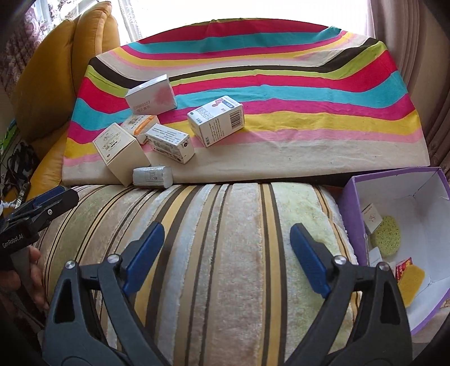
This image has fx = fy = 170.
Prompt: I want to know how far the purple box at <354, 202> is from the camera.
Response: around 6.2in

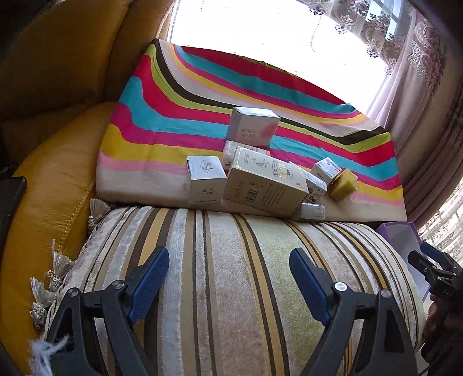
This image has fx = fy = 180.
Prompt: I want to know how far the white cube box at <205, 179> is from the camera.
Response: around 7.2in

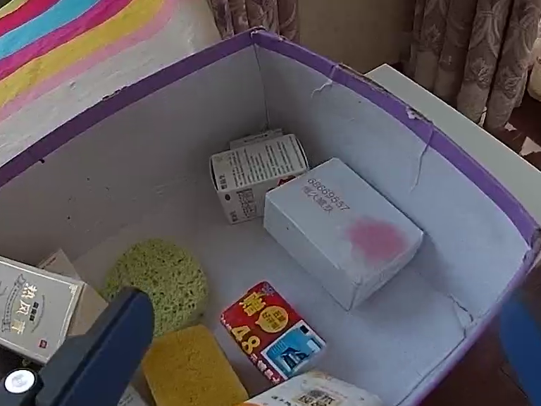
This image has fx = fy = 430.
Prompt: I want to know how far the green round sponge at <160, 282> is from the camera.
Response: around 10.9in

